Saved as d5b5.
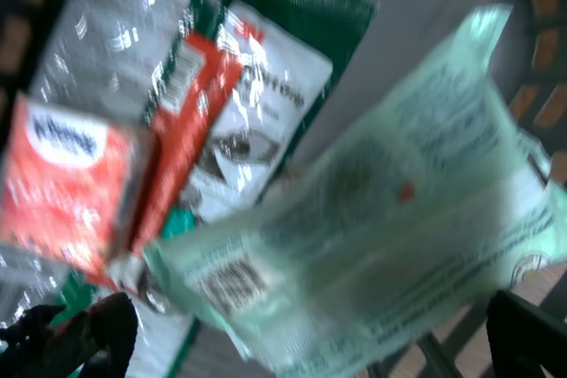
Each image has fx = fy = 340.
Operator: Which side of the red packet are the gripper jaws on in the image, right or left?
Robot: Right.
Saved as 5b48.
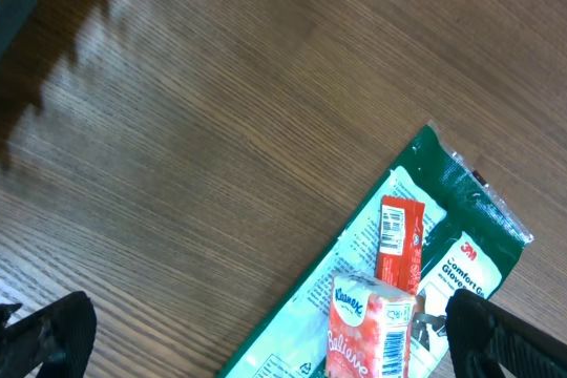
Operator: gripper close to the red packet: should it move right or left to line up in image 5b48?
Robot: Right.
